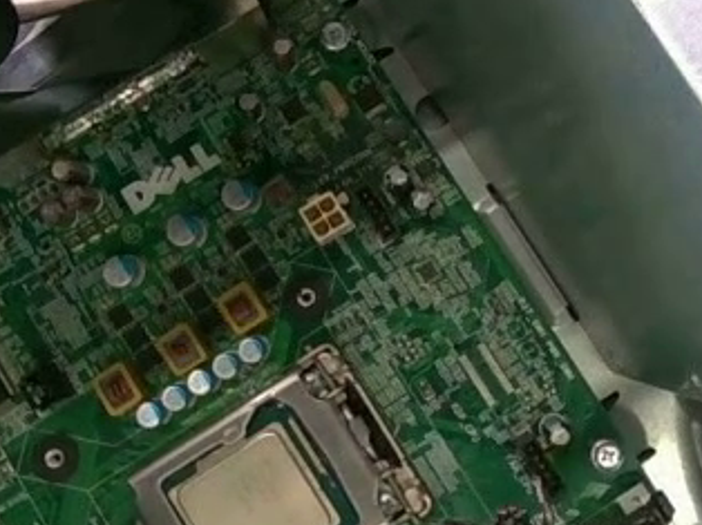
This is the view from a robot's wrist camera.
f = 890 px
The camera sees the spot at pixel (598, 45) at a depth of 11.1cm.
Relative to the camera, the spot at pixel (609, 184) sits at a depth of 14.3cm.
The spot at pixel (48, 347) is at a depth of 23.9cm.
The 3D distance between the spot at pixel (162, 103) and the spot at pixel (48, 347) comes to 7.0cm.
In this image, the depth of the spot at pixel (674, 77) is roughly 9.6cm.
